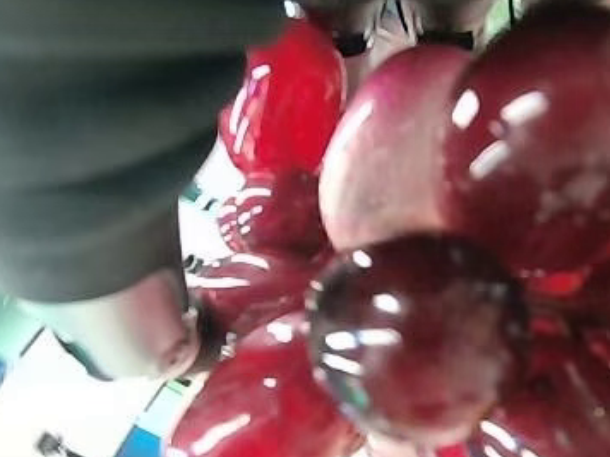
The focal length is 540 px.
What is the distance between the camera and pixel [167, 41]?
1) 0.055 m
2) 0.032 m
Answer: 1
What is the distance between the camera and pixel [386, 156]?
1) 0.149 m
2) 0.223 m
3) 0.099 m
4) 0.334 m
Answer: 3
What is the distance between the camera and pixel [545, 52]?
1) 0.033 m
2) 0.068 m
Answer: 2
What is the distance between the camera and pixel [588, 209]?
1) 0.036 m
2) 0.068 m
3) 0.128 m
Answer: 2
